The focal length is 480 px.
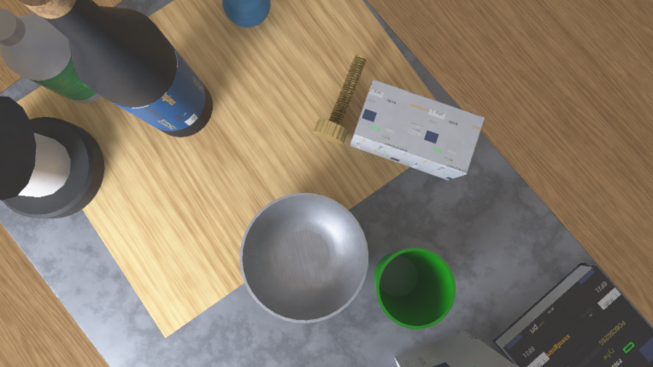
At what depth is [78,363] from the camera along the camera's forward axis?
130.3 centimetres

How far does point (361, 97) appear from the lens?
0.577 meters

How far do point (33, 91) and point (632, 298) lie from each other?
149.9 cm

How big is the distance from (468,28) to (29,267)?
1.429 m

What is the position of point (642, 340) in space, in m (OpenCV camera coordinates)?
(0.345, 0.171, 0.531)

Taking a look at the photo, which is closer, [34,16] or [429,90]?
[34,16]

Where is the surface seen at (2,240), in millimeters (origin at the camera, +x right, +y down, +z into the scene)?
(-906, 159, 1325)

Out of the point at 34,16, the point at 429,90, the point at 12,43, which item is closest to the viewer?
the point at 12,43

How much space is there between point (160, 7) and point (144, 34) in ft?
0.808

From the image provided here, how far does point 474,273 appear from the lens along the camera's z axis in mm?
564

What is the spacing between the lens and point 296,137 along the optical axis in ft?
1.876

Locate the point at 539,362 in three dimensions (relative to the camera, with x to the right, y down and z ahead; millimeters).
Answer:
(232, 194, 527)

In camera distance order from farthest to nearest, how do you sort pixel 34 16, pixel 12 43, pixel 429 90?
pixel 429 90
pixel 34 16
pixel 12 43

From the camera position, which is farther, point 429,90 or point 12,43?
point 429,90

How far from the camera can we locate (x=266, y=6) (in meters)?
0.544

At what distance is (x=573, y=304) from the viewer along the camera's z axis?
1.747 feet

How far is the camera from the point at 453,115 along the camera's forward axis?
50.4 centimetres

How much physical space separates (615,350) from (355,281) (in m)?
0.293

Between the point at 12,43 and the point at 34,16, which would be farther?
the point at 34,16

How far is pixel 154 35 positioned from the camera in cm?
37.9

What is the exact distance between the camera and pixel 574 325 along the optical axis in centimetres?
53.1

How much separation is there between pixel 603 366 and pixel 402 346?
0.709ft

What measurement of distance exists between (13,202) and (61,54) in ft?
0.599
